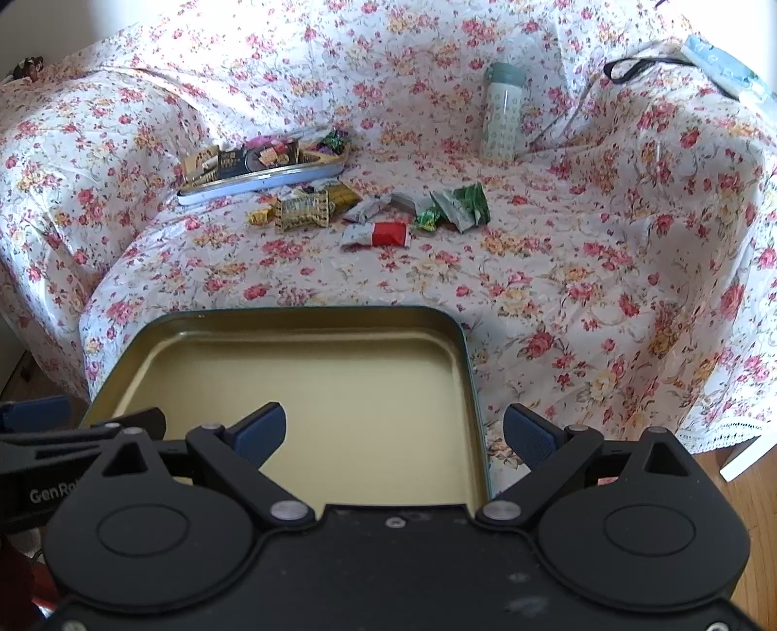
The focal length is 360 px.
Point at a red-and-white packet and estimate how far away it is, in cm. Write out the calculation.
Location: (384, 233)
Endpoints: (343, 233), (409, 234)
Span in pixels = sqrt((409 - 343)**2 + (234 - 233)**2) = 66 px
Actual span ~ 7.5 cm
Depth = focal length * actual span / span in pixels = 360 * 7.5 / 66 = 40.9 cm
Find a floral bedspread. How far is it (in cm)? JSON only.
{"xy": [613, 296], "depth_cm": 31.3}
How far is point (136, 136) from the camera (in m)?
0.439
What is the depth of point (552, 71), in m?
0.472
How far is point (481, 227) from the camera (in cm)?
40.8
